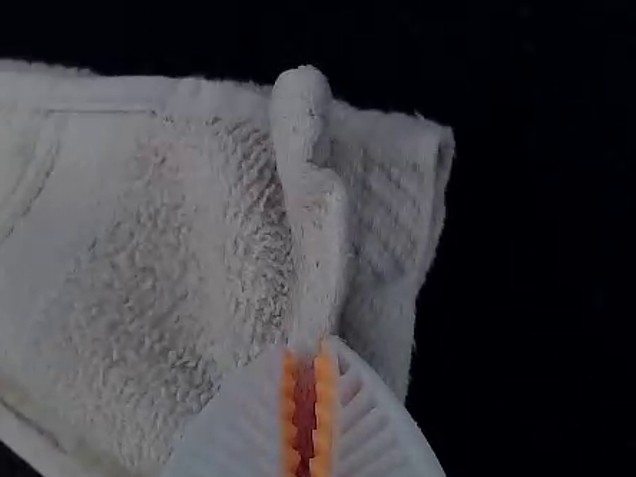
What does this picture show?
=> A gripper with pale fingers and orange ridged inner edges is at a fold in a whitish towel lying on a black surface.
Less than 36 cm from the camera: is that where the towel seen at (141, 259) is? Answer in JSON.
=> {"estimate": true}
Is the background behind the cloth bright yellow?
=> No, the background is black.
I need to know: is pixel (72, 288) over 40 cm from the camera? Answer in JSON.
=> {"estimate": false}
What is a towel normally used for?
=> Drying or wiping things
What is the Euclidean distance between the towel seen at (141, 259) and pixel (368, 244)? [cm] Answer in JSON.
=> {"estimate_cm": 5.0}
